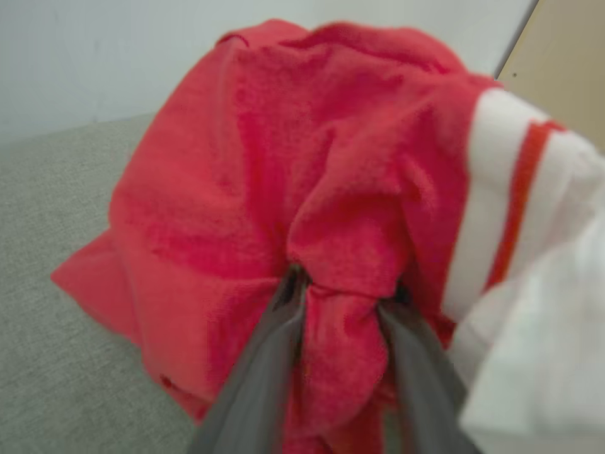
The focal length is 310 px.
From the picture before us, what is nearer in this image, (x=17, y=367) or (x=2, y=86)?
(x=17, y=367)

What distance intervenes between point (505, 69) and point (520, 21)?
0.153 metres

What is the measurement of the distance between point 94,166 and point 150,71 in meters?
0.288

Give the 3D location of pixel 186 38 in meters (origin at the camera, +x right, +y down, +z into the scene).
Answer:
(-0.157, -0.258, 0.442)

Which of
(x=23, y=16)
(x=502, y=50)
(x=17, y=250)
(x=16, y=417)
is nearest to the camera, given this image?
(x=16, y=417)

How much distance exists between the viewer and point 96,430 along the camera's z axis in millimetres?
107

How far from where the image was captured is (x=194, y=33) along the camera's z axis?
1.460ft

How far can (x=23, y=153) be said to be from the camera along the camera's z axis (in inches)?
8.88

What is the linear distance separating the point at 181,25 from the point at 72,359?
449 millimetres

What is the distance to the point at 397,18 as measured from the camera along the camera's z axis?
65.5cm

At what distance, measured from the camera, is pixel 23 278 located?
0.146m

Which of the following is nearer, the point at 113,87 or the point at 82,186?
the point at 82,186

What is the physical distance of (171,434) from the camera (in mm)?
109

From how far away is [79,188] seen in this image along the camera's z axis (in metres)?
0.197

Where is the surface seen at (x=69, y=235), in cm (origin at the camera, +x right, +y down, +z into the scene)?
(-12.0, 0.5, 16.7)

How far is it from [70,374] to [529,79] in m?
1.388

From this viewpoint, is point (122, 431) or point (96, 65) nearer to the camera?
point (122, 431)

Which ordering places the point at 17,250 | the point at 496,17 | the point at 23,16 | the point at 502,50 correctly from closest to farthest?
the point at 17,250 < the point at 23,16 < the point at 496,17 < the point at 502,50

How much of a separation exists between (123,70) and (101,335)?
40.8 cm

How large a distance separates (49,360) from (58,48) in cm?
39.5

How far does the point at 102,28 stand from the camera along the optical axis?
0.380 metres

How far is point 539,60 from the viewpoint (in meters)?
0.970

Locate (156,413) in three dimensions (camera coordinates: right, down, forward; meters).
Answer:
(-0.053, 0.069, 0.113)
